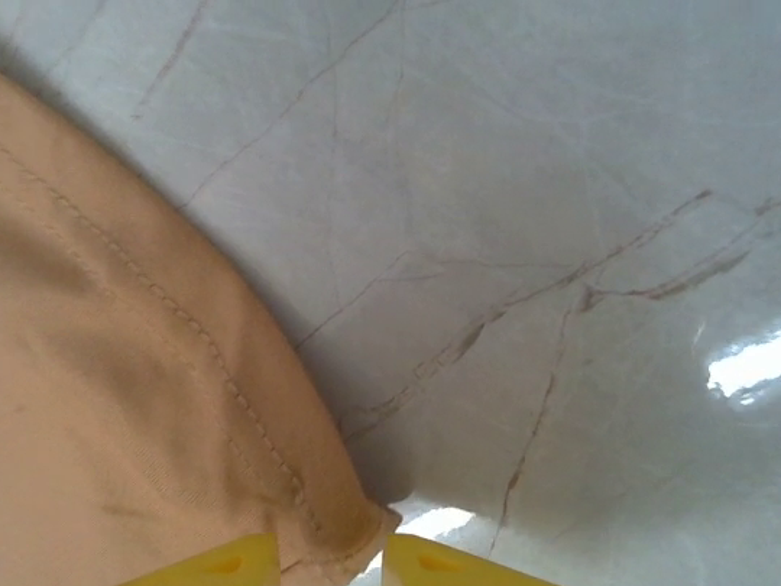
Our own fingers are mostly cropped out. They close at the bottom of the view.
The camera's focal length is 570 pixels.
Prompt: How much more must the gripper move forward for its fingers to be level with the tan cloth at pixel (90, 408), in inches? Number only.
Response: 1.2

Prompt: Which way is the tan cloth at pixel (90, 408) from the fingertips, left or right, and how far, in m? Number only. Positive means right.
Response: -0.049

